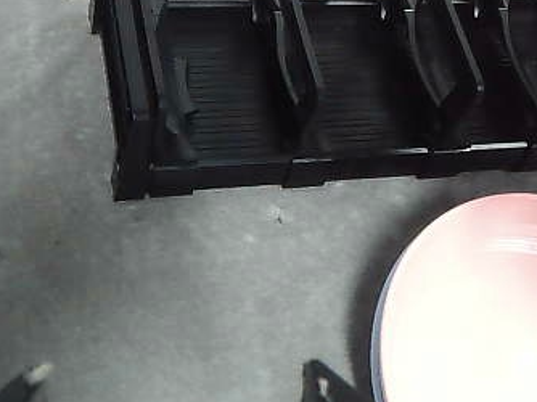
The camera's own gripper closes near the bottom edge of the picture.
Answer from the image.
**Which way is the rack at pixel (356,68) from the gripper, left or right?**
right

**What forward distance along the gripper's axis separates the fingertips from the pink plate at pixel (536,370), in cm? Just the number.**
21.3

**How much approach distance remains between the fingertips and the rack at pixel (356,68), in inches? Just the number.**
12.6

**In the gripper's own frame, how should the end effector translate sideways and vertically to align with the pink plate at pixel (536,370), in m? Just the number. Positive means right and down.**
0.180, 0.133

